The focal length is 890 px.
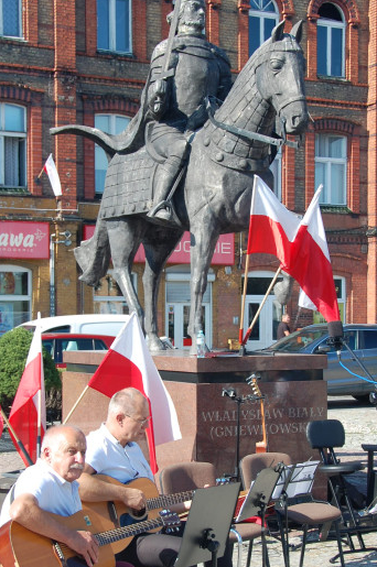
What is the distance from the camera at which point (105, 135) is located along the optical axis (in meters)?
11.0

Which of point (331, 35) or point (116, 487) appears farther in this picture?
point (331, 35)

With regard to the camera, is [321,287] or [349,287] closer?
[321,287]

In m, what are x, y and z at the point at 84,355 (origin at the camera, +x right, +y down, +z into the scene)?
(-1.24, 0.85, 10.51)

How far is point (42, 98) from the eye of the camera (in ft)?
80.2

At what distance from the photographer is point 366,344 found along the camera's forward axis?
1878 centimetres

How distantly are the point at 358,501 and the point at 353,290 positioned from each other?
64.4 feet

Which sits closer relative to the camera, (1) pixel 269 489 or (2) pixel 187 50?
(1) pixel 269 489

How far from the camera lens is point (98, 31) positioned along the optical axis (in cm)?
2550

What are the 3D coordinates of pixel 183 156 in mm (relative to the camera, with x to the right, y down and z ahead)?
(-51, -1315, 9281)

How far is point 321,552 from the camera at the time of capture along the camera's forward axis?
723 cm

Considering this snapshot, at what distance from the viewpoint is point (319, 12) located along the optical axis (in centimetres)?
2795

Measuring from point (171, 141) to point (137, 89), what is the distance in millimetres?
16586

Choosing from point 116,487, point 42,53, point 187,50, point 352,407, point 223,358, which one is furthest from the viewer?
point 42,53

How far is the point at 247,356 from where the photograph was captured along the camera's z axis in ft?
27.0

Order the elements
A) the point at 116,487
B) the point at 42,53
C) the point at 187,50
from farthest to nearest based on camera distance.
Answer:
the point at 42,53 > the point at 187,50 > the point at 116,487

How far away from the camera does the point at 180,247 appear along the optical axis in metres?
25.2

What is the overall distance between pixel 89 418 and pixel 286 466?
189 inches

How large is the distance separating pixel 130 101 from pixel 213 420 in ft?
61.4

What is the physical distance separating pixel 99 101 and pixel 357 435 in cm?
1454

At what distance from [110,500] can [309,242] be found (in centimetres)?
375

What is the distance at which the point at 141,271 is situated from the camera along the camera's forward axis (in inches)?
992

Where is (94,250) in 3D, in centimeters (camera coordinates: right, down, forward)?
(-119, -41, 1120)
